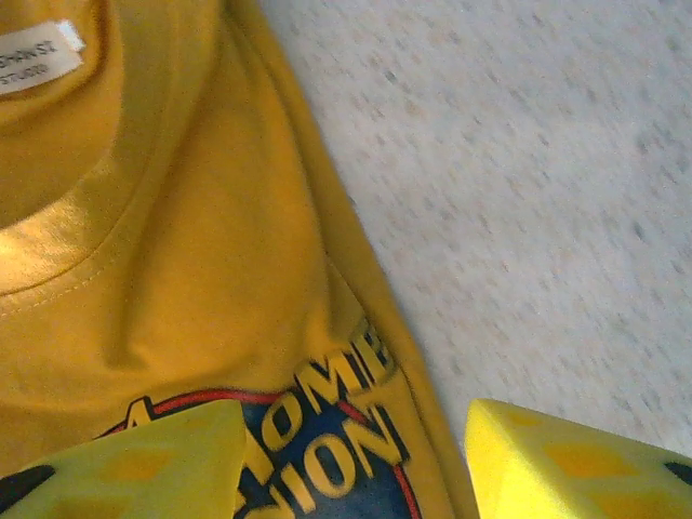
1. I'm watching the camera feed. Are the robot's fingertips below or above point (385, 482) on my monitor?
Above
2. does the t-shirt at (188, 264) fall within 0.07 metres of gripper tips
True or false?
False
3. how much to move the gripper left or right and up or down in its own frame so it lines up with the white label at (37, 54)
0.115 metres to the left, then 0.073 metres up
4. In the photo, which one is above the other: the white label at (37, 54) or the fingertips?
The white label at (37, 54)
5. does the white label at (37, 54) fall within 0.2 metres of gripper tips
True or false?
True
